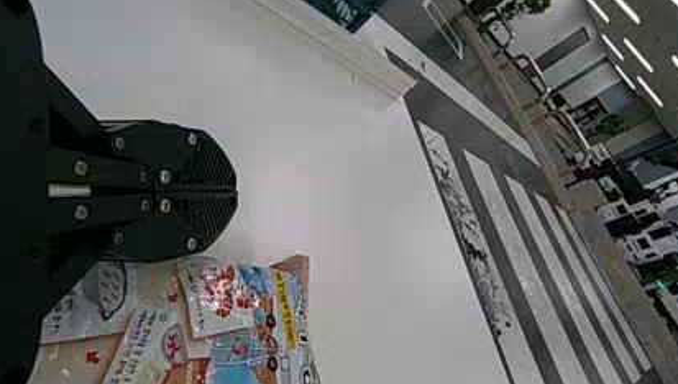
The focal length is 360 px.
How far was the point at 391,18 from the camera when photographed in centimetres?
380.8

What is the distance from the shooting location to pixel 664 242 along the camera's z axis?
7.17m

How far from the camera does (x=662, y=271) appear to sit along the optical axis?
7262 millimetres

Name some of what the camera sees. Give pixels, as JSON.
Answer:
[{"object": "printed snack bag", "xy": [240, 320]}]

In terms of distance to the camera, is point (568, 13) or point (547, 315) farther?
point (568, 13)

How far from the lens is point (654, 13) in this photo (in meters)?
6.27

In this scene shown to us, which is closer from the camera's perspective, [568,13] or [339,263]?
[339,263]

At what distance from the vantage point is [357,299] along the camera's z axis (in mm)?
308

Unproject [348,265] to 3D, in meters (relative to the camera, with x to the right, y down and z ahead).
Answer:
(0.009, 0.066, 0.323)

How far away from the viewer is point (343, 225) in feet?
1.13

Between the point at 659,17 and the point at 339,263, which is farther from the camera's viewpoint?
the point at 659,17

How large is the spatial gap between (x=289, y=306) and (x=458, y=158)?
10.197 ft

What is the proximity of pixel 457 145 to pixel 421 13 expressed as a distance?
9.044 ft

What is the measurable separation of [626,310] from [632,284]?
1.16 m

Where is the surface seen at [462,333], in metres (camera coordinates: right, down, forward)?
(0.137, 0.157, 0.392)

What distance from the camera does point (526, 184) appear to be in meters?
4.45

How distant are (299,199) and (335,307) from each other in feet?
0.32

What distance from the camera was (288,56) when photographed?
0.42m
